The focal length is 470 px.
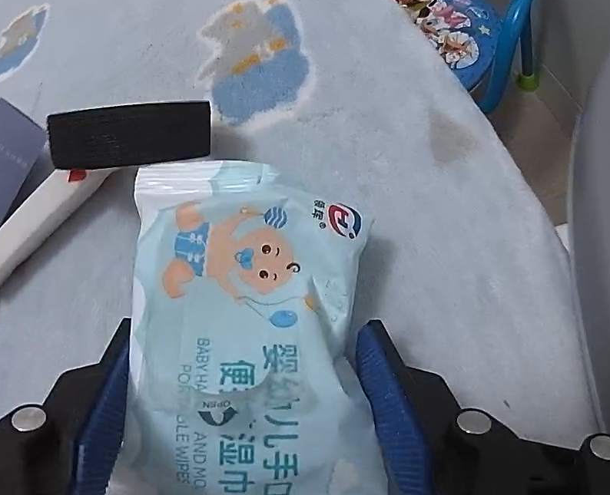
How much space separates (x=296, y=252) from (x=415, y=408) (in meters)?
0.052

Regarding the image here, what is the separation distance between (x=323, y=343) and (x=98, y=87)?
184mm

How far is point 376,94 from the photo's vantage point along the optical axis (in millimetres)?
172

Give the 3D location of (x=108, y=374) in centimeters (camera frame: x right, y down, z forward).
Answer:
(-4.0, 2.7, 9.1)

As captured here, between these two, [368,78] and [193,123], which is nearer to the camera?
[193,123]

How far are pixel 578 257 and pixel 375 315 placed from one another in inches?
2.44

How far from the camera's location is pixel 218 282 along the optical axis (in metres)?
0.114

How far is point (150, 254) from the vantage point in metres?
0.117

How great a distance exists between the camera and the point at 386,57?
0.180 metres

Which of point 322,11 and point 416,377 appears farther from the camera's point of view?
point 322,11

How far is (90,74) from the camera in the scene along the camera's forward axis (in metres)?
0.223

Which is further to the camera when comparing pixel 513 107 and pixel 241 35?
pixel 513 107

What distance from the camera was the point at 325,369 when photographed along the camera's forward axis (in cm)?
10.5

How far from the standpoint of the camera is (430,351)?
0.128m

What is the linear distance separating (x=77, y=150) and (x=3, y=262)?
60mm

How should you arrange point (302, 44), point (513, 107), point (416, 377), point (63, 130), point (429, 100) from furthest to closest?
point (513, 107), point (302, 44), point (429, 100), point (63, 130), point (416, 377)

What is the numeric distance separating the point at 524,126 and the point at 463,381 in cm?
67.8

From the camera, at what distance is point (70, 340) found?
153mm

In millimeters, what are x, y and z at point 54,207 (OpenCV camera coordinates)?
(-94, -14, 160)

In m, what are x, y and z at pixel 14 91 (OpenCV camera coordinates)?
(-0.177, -0.094, 0.238)

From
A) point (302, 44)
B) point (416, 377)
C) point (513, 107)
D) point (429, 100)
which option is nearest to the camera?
point (416, 377)

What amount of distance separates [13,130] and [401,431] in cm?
18.9

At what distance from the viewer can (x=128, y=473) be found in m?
0.091
